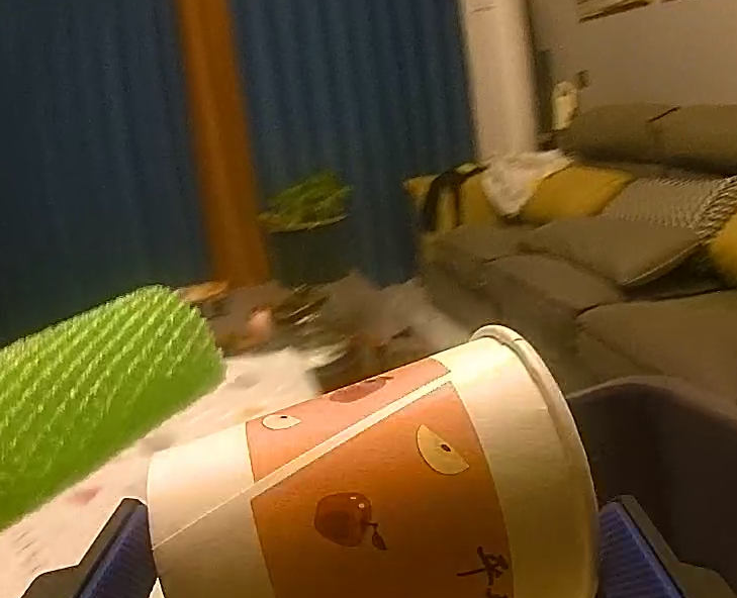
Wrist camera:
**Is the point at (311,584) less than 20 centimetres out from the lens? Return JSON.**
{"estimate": true}

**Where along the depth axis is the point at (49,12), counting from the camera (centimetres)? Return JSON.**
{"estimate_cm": 287.8}

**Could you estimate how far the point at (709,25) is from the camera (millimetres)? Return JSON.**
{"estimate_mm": 2051}

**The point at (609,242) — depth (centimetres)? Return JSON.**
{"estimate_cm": 184.5}

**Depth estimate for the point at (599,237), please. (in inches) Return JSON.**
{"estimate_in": 74.6}

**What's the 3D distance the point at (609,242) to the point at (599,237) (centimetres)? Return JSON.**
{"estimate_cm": 5.7}

